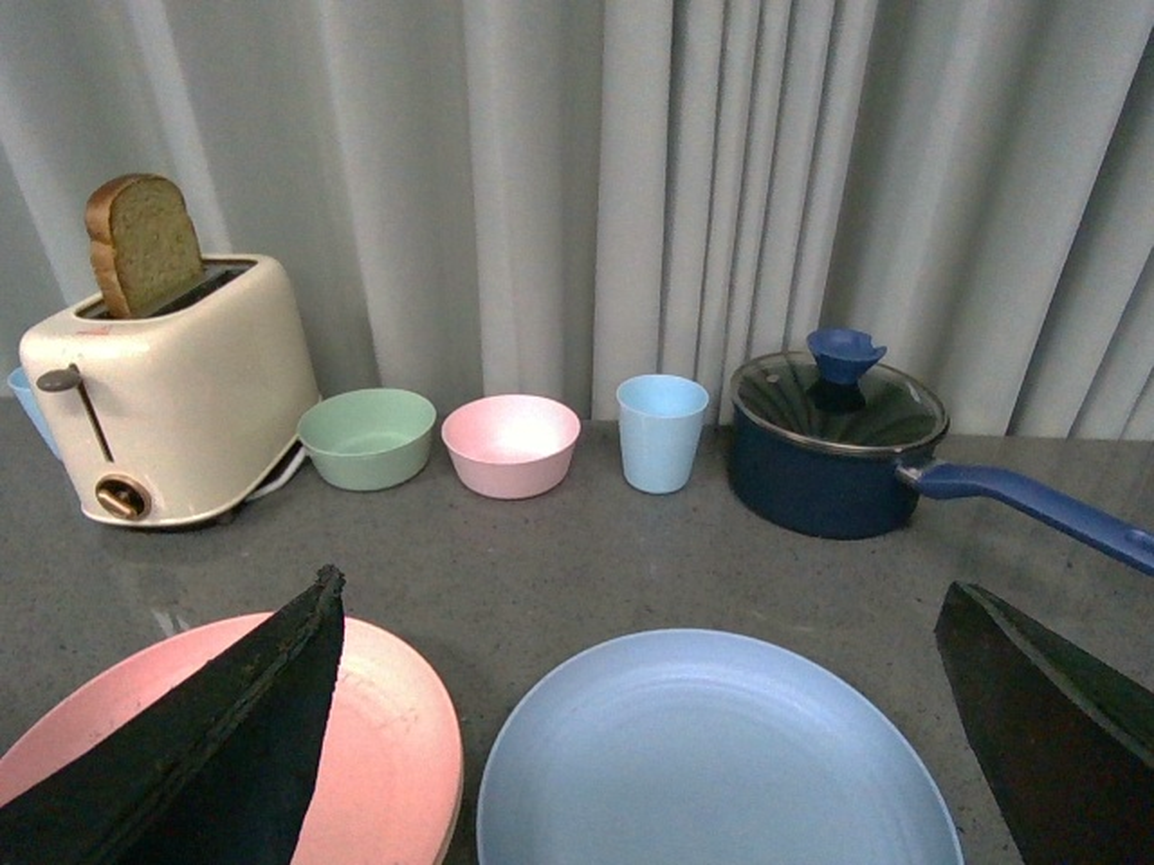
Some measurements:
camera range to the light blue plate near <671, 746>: 39.3 cm
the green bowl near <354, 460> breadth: 10.9 cm
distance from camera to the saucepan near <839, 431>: 53.2 cm
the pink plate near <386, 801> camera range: 36.1 cm
